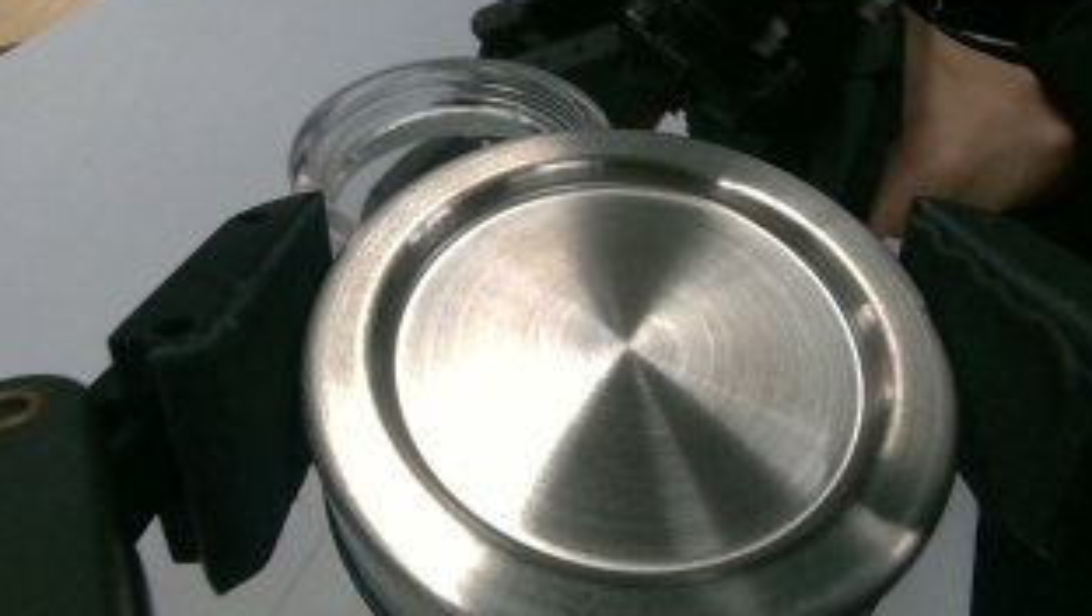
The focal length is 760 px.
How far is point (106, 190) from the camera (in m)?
0.34
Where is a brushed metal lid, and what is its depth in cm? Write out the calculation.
Pixel: (631, 393)
Edge pixels: (309, 399), (950, 399)
Size in pixels = 950 - 309 = 641 px
Real size ≈ 7.1 cm
Depth = focal length · real size / size in pixels = 760 · 7.1 / 641 = 8.4 cm
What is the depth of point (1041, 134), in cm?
19.6
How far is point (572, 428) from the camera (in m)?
0.08
